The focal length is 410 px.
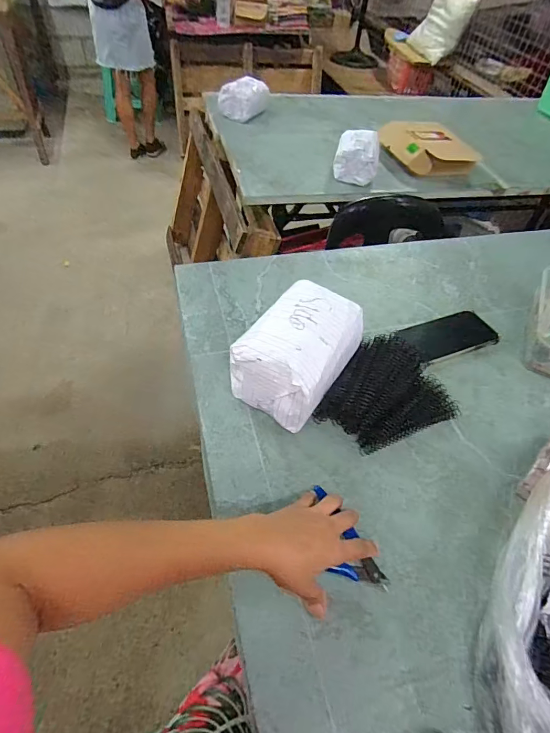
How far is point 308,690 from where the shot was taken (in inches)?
14.74

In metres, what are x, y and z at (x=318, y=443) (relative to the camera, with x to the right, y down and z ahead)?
(0.057, 0.101, 0.538)

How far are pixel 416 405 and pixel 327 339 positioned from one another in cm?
16.5

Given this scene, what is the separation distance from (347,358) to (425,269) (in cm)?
38.9

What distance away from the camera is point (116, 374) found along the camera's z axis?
70.42 inches

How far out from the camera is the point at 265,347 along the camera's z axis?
1.618ft

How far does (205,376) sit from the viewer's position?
0.599m

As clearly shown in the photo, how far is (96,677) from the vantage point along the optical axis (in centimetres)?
106.2

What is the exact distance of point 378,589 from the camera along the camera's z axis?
0.427 metres

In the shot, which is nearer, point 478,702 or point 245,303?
point 478,702

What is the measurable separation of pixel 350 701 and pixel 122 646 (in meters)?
0.981

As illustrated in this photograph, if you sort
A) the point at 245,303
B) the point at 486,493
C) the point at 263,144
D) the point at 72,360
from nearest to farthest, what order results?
the point at 486,493
the point at 245,303
the point at 263,144
the point at 72,360

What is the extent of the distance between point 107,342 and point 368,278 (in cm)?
134.6

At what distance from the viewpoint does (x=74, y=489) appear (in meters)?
1.402

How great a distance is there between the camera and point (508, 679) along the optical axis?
348mm

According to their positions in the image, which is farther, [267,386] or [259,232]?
[259,232]

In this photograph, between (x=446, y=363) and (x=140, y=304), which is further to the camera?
(x=140, y=304)

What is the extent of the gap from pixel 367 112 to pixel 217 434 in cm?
202.7

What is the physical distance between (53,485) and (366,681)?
130.8 centimetres

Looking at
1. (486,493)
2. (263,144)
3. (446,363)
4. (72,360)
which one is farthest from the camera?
(72,360)

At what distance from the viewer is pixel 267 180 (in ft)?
4.333

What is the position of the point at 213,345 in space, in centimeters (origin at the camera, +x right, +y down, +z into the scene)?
(-9.5, -3.3, 64.3)

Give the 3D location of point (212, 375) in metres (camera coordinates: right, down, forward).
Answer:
(-0.092, 0.013, 0.602)
